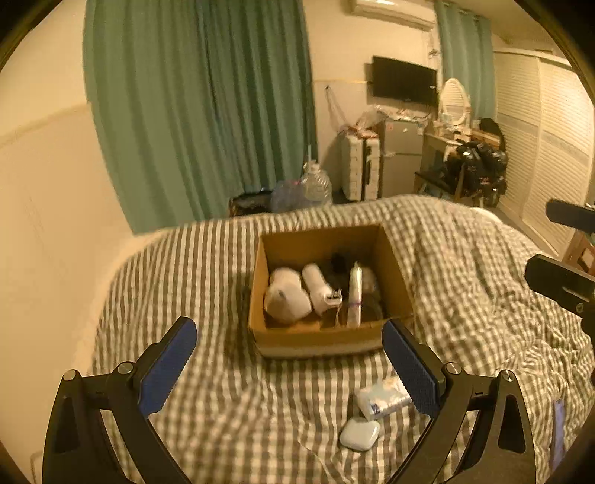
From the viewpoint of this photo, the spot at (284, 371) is 1.0 feet away.
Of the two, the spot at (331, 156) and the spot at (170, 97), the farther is the spot at (331, 156).
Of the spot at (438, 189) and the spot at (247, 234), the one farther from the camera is the spot at (438, 189).
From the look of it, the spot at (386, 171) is 5.7 feet from the camera.
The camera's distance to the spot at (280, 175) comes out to 7.3 feet.
